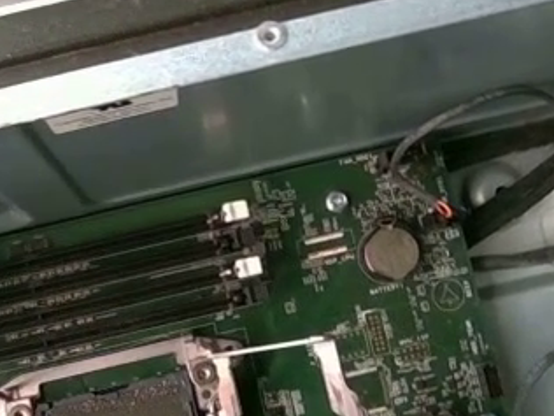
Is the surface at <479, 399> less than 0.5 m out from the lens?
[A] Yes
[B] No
A
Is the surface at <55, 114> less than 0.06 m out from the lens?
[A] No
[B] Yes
A
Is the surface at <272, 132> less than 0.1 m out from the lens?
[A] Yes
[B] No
B
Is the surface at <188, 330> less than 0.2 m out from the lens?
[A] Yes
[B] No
B
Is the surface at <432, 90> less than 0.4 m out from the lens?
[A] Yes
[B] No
A
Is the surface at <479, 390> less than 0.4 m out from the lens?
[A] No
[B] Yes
B
